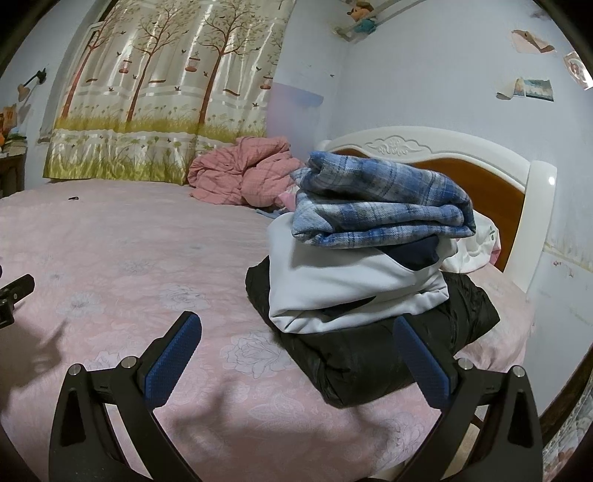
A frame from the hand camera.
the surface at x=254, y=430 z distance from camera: 13.5 centimeters.
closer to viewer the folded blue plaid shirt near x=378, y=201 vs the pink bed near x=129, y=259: The folded blue plaid shirt.
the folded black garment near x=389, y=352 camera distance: 16.6 centimeters.
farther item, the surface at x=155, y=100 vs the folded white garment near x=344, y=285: The surface at x=155, y=100.
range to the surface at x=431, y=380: 6.3 centimeters.
